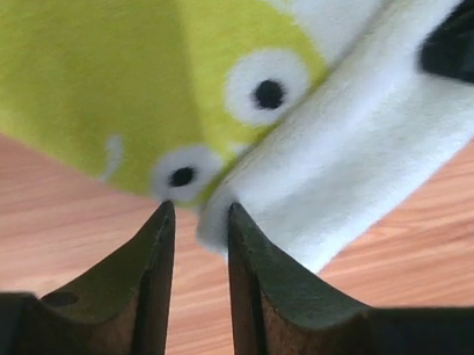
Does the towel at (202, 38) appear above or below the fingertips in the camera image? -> Above.
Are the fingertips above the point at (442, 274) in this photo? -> Yes.
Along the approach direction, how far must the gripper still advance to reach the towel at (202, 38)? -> 19 mm.
